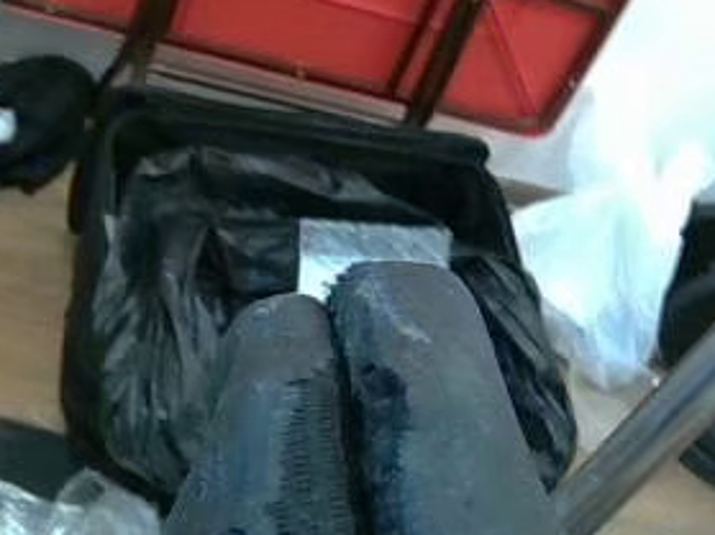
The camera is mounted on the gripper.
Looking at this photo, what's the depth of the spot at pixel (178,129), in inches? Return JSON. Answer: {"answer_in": 40.9}
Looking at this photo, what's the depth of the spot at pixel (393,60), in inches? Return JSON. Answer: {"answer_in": 53.4}
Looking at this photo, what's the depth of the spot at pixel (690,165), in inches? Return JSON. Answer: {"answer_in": 55.6}
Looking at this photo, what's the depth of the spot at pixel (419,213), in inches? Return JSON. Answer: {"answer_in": 44.5}
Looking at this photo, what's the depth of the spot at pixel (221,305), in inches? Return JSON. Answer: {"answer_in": 42.3}
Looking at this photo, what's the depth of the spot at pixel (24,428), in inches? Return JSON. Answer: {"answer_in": 41.1}
